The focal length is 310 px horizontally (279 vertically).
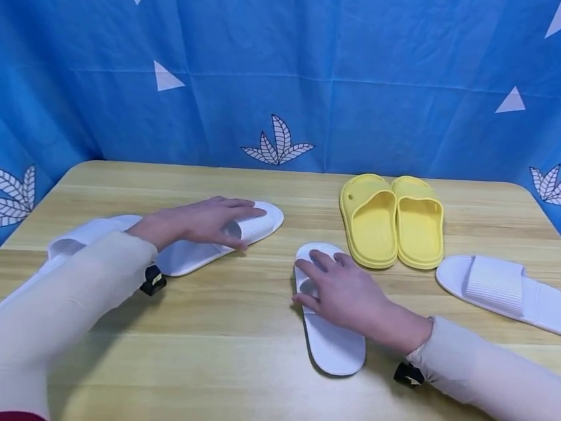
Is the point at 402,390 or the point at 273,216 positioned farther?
the point at 273,216

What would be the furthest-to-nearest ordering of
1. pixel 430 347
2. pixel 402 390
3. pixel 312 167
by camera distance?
1. pixel 312 167
2. pixel 402 390
3. pixel 430 347

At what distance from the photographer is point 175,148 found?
695 mm

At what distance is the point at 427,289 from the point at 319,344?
0.21 metres

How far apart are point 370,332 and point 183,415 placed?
238 mm

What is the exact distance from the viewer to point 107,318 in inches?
18.62

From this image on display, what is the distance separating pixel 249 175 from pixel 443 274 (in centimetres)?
44.7

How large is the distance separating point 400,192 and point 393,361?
1.117ft

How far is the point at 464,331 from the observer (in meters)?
0.32

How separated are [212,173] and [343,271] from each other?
41.6 centimetres

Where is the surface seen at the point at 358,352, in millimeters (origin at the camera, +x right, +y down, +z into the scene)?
(104, 210, 403)

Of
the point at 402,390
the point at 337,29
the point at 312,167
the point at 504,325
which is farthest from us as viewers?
the point at 312,167

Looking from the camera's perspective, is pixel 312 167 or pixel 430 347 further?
pixel 312 167

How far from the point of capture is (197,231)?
46.3 centimetres

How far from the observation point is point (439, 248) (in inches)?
20.62

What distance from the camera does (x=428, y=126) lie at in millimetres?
599

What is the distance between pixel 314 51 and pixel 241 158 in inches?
10.97

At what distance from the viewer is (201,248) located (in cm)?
53.9

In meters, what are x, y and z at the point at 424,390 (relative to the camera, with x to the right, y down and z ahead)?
(0.183, 0.254, 0.373)

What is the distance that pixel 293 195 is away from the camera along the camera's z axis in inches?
25.24

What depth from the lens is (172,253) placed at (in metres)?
0.53

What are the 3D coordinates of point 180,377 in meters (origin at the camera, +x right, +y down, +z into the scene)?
(-0.122, 0.229, 0.394)

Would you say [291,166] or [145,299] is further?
[291,166]
